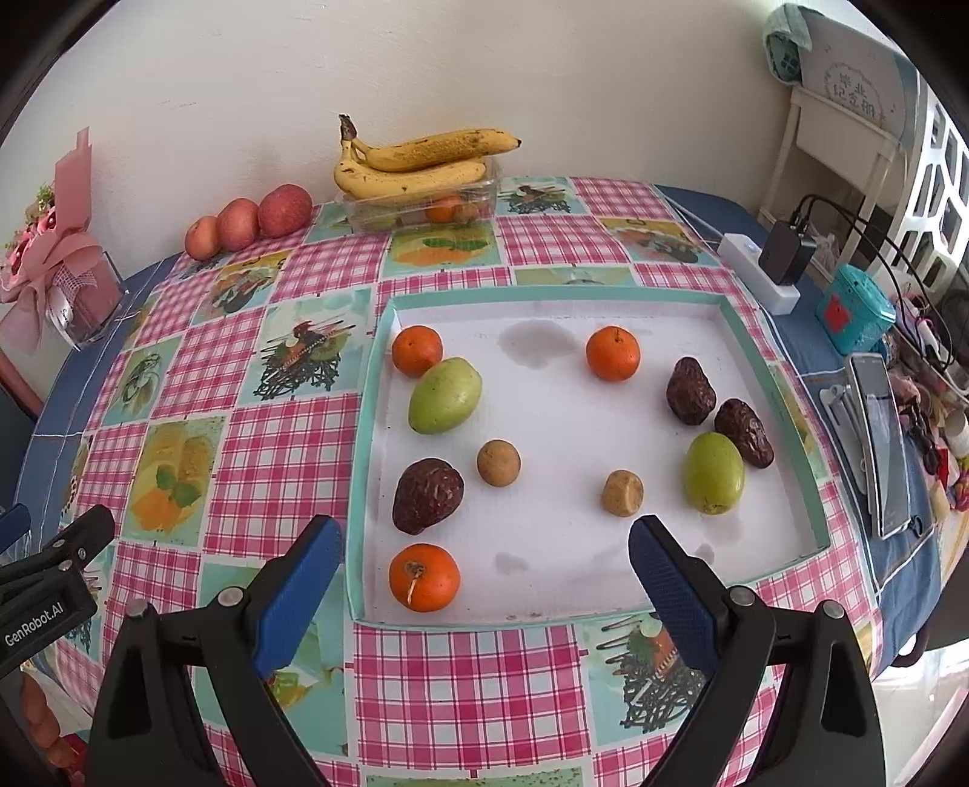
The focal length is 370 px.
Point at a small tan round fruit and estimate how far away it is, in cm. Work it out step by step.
Pixel: (499, 463)
Opposite edges: (498, 439), (498, 487)
Size in the image = 487 - 439 = 48 px
Real size: about 2.6 cm
Depth = focal length * real size / size in the image = 370 * 2.6 / 48 = 20.0 cm
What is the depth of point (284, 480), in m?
0.23
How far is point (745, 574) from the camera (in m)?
0.17
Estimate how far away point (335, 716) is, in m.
0.14
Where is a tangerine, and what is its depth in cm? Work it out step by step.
Pixel: (610, 348)
Opposite edges: (613, 325), (613, 381)
Size in the image = 381 - 325 = 56 px
Real size: about 3.8 cm
Depth = focal length * real size / size in the image = 370 * 3.8 / 56 = 25.1 cm
